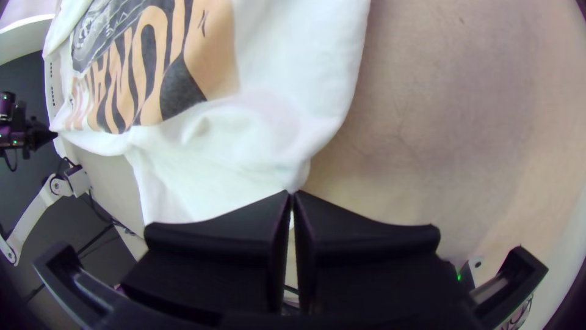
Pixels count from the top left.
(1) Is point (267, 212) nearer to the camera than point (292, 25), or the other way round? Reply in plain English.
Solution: Point (267, 212) is closest.
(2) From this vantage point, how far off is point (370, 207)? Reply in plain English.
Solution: Depth: 127 millimeters.
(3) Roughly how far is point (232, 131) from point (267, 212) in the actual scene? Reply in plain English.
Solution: Around 67 millimeters, point to point.
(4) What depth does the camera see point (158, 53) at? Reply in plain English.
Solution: 126 millimeters or so.
